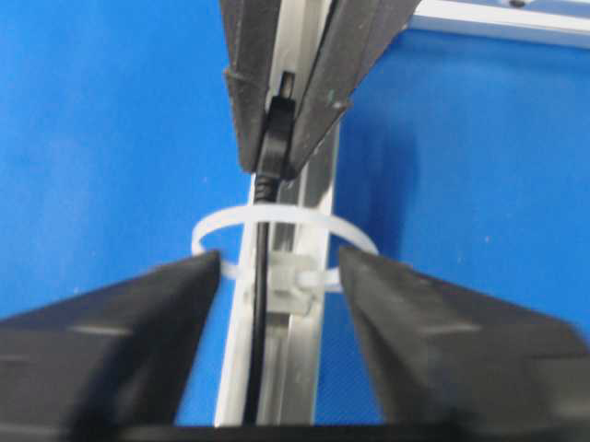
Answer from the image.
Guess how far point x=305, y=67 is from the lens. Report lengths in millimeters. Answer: Roughly 228 millimeters.
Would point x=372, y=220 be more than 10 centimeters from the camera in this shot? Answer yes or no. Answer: yes
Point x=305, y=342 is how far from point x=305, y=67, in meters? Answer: Around 0.105 meters, point to point.
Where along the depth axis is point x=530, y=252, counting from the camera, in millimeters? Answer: Around 237 millimeters.
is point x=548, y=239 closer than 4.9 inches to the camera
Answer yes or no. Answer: no
